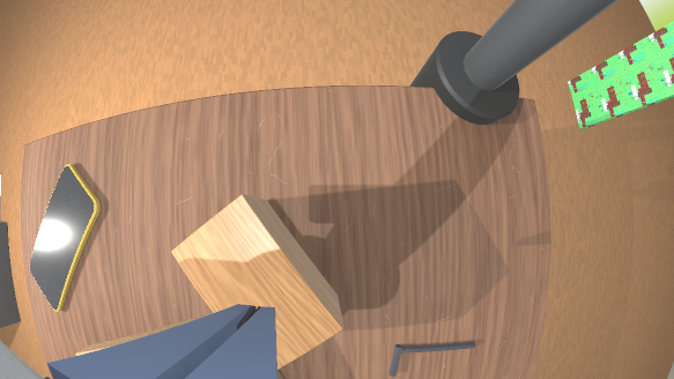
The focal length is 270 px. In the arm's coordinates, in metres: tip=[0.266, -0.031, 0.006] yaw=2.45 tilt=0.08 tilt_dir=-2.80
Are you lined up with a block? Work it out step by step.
Block: pixel (261, 274)
Where the gripper would land: (266, 295)
Offset right in the picture ~ -0.003 m
Offset up in the picture ~ 0.011 m
Picture right, in the arm's axes = (cos(yaw), sin(yaw)) = (cos(2.45), sin(2.45)) = (-0.770, 0.638)
Picture up, in the arm's axes = (-sin(yaw), cos(yaw)) = (-0.638, -0.770)
Move = offset right * picture right + offset up * picture up = -0.003 * (-0.770, 0.638) + 0.011 * (-0.638, -0.770) = (-0.005, -0.010) m
Target = tip + move = (0.266, -0.031) + (-0.005, -0.010) = (0.261, -0.041) m
Distance to move = sqrt((-0.005)**2 + (-0.010)**2) = 0.011 m
Lined up (within 0.02 m)? 0.011 < 0.02, so yes
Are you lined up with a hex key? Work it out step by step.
Hex key: pixel (423, 349)
Where the gripper would land: (266, 295)
Offset right in the picture ~ 0.114 m
Offset up in the picture ~ -0.069 m
Picture right, in the arm's axes = (cos(yaw), sin(yaw)) = (cos(2.45), sin(2.45)) = (-0.770, 0.638)
Picture up, in the arm's axes = (-sin(yaw), cos(yaw)) = (-0.638, -0.770)
Move = offset right * picture right + offset up * picture up = 0.114 * (-0.770, 0.638) + (-0.069) * (-0.638, -0.770) = (-0.044, 0.126) m
Target = tip + move = (0.266, -0.031) + (-0.044, 0.126) = (0.222, 0.095) m
Distance to move = sqrt((-0.044)**2 + 0.126**2) = 0.133 m
Lined up (within 0.02 m)? 0.133 >= 0.02, so no
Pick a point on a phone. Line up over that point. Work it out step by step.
Phone: pixel (63, 235)
Where the gripper would land: (266, 295)
Offset right in the picture ~ -0.242 m
Offset up in the picture ~ 0.010 m
Picture right, in the arm's axes = (cos(yaw), sin(yaw)) = (cos(2.45), sin(2.45)) = (-0.770, 0.638)
Picture up, in the arm's axes = (-sin(yaw), cos(yaw)) = (-0.638, -0.770)
Move = offset right * picture right + offset up * picture up = -0.242 * (-0.770, 0.638) + 0.010 * (-0.638, -0.770) = (0.180, -0.162) m
Target = tip + move = (0.266, -0.031) + (0.180, -0.162) = (0.446, -0.193) m
Distance to move = sqrt(0.180**2 + (-0.162)**2) = 0.242 m
Lined up to begin with (within 0.02 m)? 0.242 >= 0.02, so no
